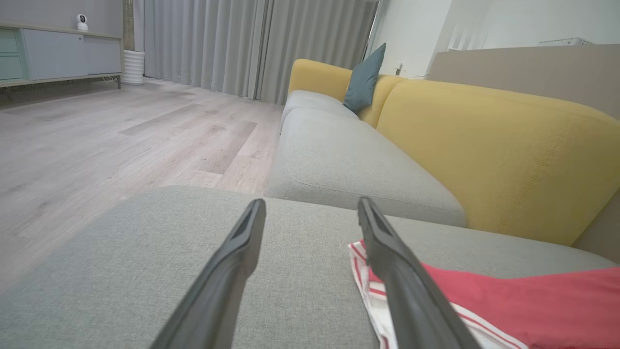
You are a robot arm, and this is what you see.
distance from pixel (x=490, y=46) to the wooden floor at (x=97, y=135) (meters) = 2.47
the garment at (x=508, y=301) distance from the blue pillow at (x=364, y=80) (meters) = 1.76
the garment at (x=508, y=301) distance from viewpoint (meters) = 0.27
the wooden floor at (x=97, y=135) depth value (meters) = 1.31
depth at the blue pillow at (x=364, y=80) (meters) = 1.76
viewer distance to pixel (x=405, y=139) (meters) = 1.19
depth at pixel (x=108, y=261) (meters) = 0.24
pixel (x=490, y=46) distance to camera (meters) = 1.47
